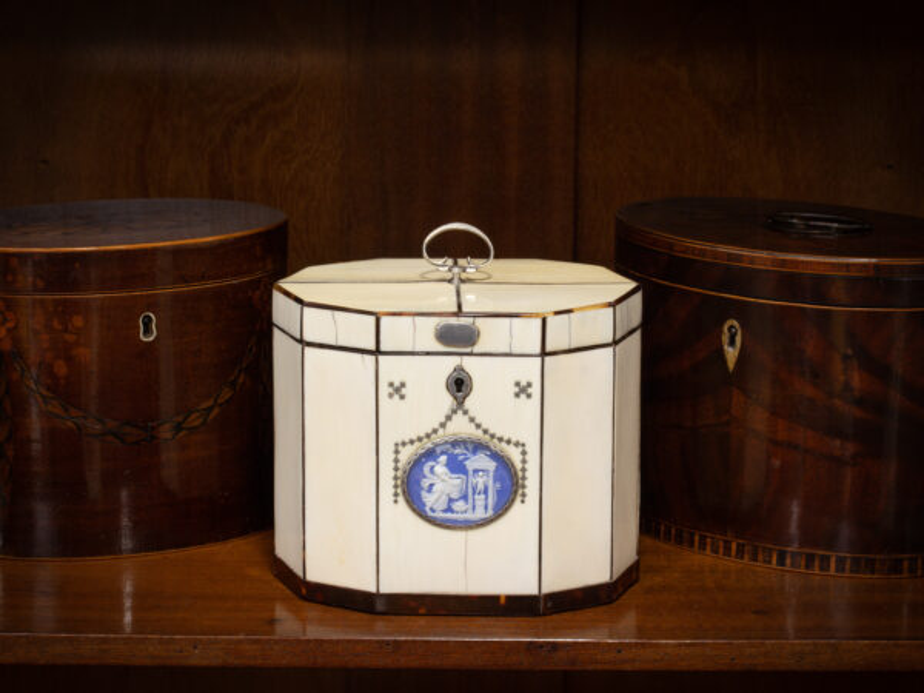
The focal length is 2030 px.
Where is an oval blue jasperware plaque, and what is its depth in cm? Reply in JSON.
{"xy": [459, 482], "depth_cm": 69.2}
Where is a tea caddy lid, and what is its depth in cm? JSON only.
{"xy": [456, 285], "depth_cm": 70.8}
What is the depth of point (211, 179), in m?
0.907
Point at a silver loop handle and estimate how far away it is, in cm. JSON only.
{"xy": [447, 261], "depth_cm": 73.9}
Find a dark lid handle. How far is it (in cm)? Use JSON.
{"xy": [816, 224], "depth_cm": 76.1}
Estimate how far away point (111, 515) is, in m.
0.752
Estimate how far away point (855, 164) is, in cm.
90.3
